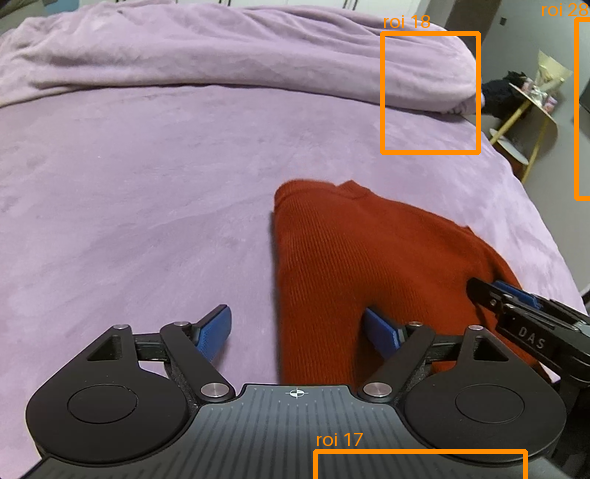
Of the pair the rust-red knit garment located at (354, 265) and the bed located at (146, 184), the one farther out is the bed.
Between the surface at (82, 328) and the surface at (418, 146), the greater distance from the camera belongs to the surface at (418, 146).
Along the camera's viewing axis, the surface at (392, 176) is thirteen inches out.
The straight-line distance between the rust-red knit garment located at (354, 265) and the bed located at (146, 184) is nine inches.
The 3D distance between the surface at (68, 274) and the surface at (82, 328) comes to two inches.
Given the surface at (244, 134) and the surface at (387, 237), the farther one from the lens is the surface at (244, 134).
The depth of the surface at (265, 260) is nine inches.
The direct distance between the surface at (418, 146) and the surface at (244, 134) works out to twelve inches.
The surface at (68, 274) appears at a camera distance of seven inches.
